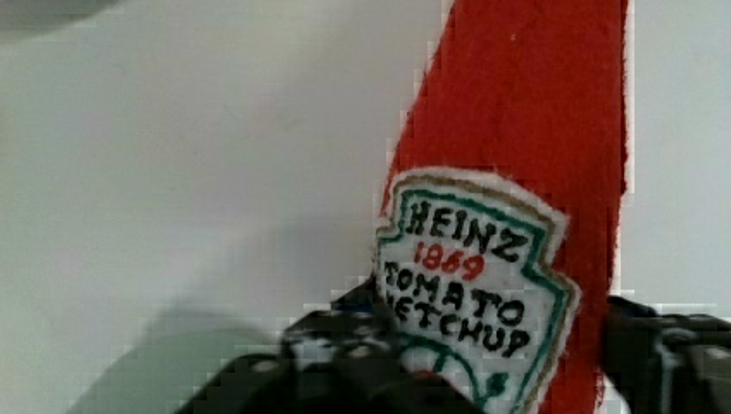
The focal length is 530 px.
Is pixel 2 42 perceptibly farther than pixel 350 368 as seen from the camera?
Yes

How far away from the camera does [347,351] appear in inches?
4.32

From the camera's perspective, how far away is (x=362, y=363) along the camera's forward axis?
0.343 ft

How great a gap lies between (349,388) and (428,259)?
0.045 meters

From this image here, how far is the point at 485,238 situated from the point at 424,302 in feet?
0.074

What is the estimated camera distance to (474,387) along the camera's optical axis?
5.27 inches

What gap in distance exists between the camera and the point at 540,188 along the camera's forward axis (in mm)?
128

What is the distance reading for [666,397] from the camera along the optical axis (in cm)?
11.7

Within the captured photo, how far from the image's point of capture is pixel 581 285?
0.134m

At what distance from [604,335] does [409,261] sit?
0.194ft

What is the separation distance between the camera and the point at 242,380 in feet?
0.322

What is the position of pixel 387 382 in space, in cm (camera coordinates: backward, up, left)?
(-9.5, -3.2, -0.2)

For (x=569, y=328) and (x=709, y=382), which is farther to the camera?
(x=569, y=328)

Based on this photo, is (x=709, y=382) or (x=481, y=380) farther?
(x=481, y=380)

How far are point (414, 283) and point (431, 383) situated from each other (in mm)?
49

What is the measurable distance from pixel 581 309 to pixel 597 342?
11mm

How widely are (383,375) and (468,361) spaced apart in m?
0.042

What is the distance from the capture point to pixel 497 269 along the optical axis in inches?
5.17

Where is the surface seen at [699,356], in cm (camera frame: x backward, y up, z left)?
(-11.1, -3.3, -6.8)

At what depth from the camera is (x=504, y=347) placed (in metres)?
0.134

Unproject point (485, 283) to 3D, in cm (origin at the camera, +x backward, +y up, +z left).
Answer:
(-13.2, -2.1, -2.8)
